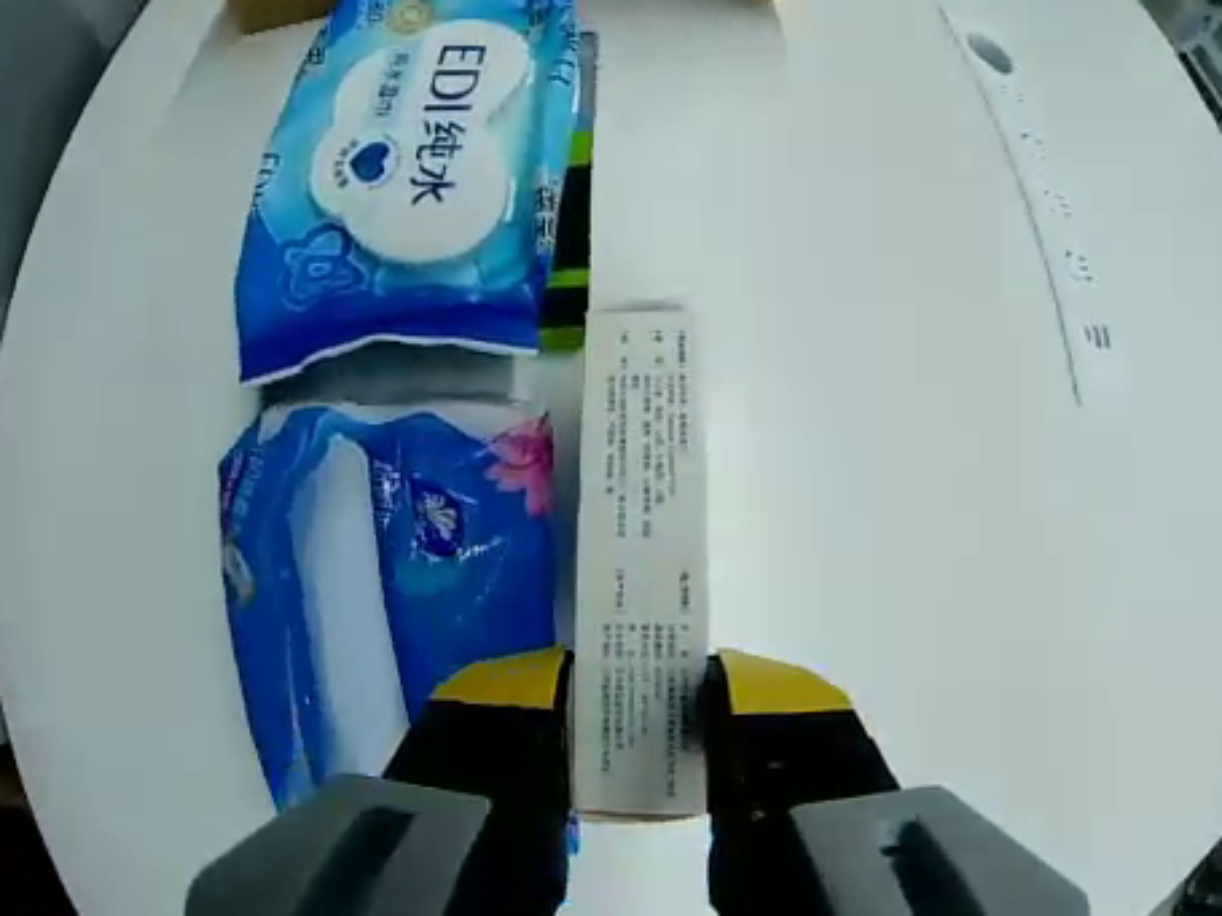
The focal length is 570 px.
> Tell me if the box at (643, 608) is wider than 5 centimeters.
[A] No [B] Yes
A
> Which object lies further away from the lens, the box at (643, 608) or the blue wet-wipe pack at (414, 165)?
[A] the blue wet-wipe pack [B] the box
A
